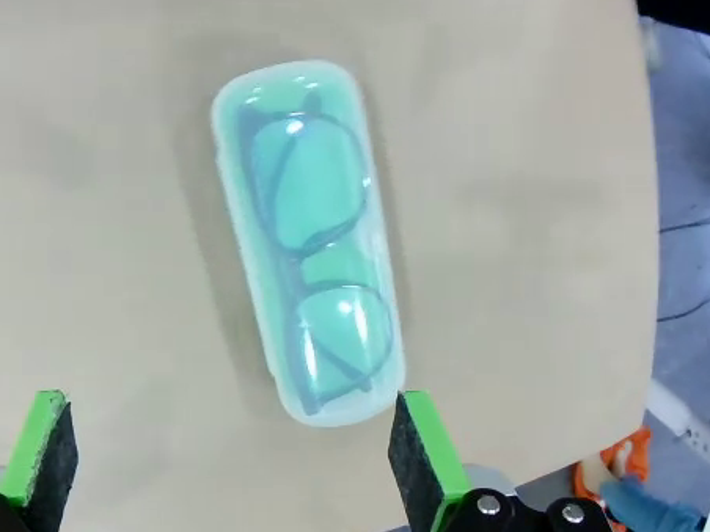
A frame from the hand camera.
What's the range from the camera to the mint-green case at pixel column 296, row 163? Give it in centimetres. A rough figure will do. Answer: Estimated at 22 cm.
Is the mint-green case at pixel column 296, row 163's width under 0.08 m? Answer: yes
